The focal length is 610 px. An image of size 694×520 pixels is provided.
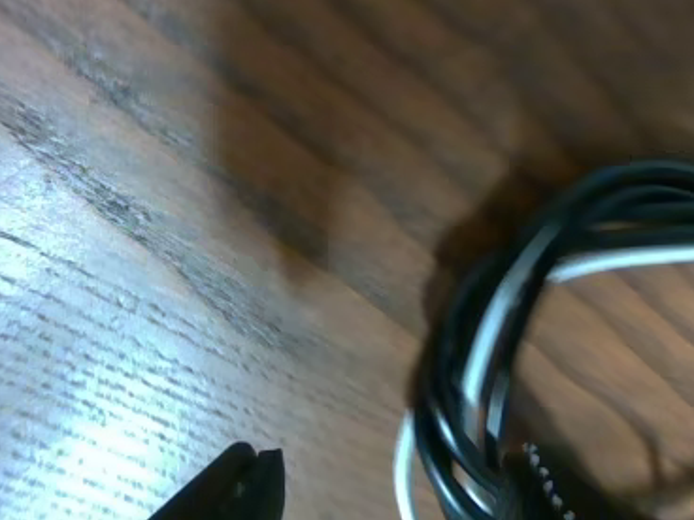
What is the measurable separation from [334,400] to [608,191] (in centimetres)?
7.1

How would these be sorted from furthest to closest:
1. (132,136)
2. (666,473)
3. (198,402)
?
(666,473), (198,402), (132,136)

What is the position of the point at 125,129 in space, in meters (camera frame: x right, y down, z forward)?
(-0.037, -0.022, 0.106)

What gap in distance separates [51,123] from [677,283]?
0.430ft

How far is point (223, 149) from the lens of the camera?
0.360 feet

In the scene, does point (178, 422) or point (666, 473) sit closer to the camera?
point (178, 422)

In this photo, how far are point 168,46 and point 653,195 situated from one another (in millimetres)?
94

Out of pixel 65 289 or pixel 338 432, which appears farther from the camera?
pixel 338 432

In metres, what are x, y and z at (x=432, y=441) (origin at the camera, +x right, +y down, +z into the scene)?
(0.018, 0.039, 0.129)

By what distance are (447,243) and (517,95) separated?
1.24 inches

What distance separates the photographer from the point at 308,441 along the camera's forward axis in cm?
13.6

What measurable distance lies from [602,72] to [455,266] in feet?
0.155

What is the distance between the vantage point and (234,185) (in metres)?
0.112

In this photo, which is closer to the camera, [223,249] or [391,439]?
[223,249]

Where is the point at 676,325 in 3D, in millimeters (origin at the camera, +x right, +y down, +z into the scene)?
(78, 15, 139)

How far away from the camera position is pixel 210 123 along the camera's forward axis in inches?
4.25

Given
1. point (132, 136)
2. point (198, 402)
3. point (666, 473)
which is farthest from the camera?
point (666, 473)

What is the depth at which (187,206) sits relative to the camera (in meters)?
0.113

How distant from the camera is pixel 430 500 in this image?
147 millimetres

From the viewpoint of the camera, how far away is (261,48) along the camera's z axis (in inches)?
4.11

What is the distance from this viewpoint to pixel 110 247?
113mm

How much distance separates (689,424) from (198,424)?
122 mm

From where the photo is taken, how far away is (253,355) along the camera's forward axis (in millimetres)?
126
